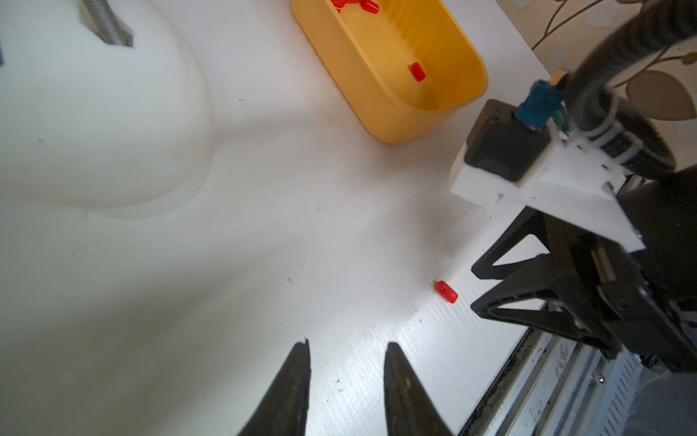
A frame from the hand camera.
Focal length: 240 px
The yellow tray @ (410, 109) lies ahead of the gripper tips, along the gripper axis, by 17.4cm.
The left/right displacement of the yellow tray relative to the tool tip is 5.6cm to the right.
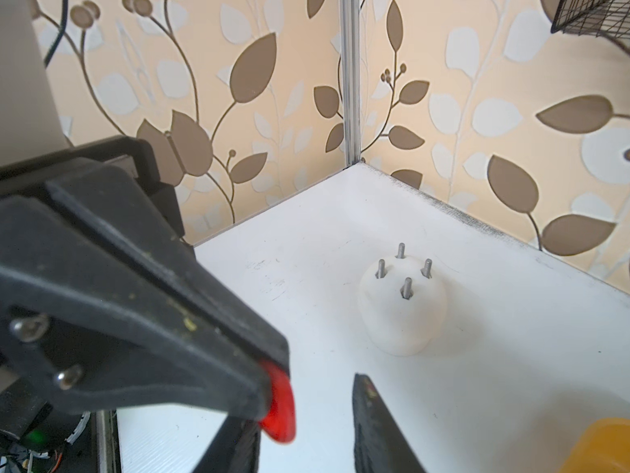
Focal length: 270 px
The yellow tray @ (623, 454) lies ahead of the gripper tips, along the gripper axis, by 9.6cm.
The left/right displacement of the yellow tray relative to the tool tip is 32.3cm to the right.
